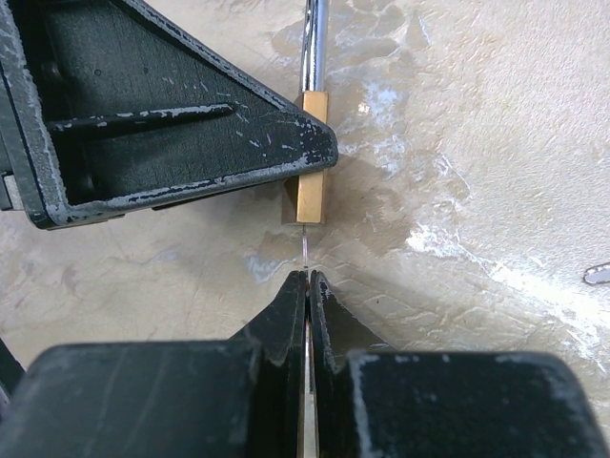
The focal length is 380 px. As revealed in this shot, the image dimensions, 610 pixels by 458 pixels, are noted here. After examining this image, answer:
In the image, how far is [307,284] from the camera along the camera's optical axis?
0.418 ft

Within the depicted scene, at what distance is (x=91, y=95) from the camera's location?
0.338 feet

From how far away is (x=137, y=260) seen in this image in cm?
23.1

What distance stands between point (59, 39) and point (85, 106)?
0.02m

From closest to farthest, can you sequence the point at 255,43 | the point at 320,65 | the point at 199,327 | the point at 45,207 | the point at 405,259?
1. the point at 45,207
2. the point at 320,65
3. the point at 405,259
4. the point at 199,327
5. the point at 255,43

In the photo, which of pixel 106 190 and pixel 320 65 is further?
pixel 320 65

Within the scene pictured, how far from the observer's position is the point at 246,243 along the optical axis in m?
0.20

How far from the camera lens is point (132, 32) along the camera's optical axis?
0.10 metres

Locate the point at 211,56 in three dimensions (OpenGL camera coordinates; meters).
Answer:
(-0.029, 0.051, -0.107)

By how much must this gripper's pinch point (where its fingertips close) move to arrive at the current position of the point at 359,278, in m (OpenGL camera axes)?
(0.022, -0.001, -0.012)

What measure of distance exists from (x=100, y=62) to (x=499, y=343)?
0.15m

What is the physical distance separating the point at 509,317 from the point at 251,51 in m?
0.21

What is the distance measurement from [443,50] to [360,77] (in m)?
0.04

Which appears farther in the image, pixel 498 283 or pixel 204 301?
pixel 204 301

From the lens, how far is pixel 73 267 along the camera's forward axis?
0.26 m

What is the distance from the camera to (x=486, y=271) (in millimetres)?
139

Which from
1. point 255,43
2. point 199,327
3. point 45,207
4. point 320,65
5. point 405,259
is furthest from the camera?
point 255,43

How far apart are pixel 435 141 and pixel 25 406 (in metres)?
0.16

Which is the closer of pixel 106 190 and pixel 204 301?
pixel 106 190

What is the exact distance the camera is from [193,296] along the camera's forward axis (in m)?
0.20

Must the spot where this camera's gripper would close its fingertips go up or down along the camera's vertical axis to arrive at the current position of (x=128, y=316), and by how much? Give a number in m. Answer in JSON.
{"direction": "down", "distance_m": 0.031}

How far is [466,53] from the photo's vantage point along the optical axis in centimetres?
16.5

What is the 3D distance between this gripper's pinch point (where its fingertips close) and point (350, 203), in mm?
44

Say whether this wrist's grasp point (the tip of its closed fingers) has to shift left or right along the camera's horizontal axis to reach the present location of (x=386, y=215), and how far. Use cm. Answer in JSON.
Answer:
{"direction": "right", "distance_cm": 3.4}

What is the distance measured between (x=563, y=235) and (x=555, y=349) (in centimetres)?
4.0

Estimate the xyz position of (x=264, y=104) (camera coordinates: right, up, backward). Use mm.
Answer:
(-15, 40, -114)

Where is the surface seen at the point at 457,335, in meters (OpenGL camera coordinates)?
(0.054, -0.037, -0.138)
